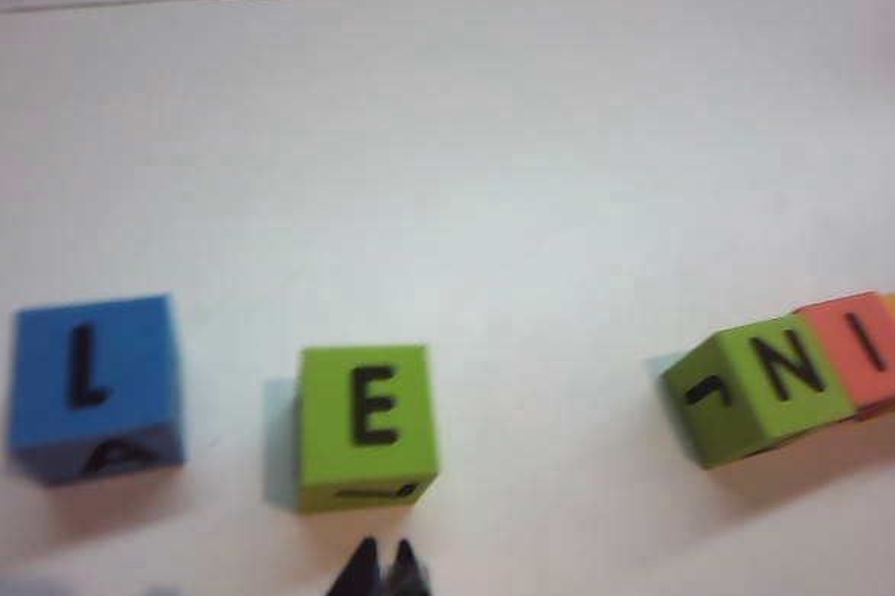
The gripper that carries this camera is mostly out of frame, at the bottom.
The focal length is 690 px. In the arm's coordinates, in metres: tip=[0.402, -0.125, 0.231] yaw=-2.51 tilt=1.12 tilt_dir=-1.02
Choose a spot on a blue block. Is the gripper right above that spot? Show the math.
Blue block: pixel (95, 365)
Going straight down, the gripper lands: below the image
Error right in the image: about -0.095 m
Error up in the image: about 0.093 m
Image right, in the arm's axes = (cos(yaw), sin(yaw)) = (cos(-2.51), sin(-2.51)) = (-0.807, -0.590)
Image up, in the arm's axes = (-sin(yaw), cos(yaw)) = (0.590, -0.807)
Move = error right * image right + error up * image up = -0.095 * (-0.807, -0.590) + 0.093 * (0.590, -0.807) = (0.132, -0.019) m
Target = tip + move = (0.402, -0.125) + (0.132, -0.019) = (0.534, -0.144) m
Length of the move = sqrt(0.132^2 + (-0.019)^2) = 0.133 m
Lined up (within 0.02 m)? 0.133 >= 0.02, so no
